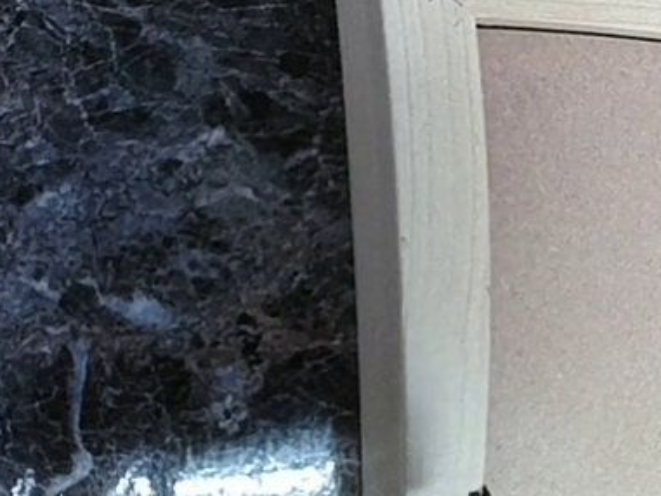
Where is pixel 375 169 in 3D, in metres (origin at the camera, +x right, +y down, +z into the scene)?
(0.008, -0.014, 0.106)

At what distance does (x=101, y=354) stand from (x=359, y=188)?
0.202 ft

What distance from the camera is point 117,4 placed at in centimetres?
10.4

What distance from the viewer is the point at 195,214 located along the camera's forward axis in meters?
0.115

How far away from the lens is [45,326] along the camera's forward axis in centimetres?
10.9

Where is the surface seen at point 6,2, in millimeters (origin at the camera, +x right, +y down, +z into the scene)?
(-63, -48, 98)

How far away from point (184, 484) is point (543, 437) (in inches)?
3.34

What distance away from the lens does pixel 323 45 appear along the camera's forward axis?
0.385 feet

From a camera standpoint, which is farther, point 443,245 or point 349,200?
point 349,200

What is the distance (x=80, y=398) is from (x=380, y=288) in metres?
0.065

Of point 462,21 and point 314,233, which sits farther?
point 314,233

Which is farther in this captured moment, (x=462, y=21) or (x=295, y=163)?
(x=295, y=163)

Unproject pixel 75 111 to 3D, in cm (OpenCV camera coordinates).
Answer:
(-4.9, -2.6, 10.5)

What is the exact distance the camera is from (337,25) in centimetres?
11.7

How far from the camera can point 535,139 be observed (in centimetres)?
12.3

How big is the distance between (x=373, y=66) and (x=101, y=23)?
0.175 ft

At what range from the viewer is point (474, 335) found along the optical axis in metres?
0.106

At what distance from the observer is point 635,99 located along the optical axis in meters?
0.131

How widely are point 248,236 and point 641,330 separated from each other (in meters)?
0.103

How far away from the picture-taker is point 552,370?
0.132 meters

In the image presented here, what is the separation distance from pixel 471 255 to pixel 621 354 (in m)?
0.067
